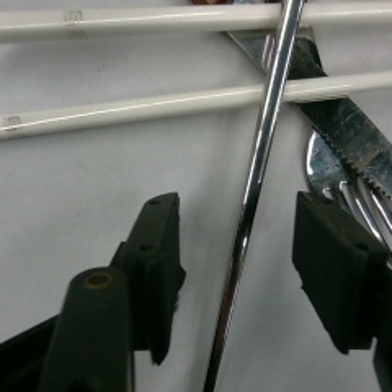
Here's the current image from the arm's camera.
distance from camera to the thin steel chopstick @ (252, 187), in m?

About 0.109 m.

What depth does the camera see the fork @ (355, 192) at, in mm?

About 120 mm.

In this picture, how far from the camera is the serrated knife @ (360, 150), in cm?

About 11.6 cm.

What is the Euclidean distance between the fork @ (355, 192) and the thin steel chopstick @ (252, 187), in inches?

About 1.6 in.

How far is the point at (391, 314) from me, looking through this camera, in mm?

About 64 mm.

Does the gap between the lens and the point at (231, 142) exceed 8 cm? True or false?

True.

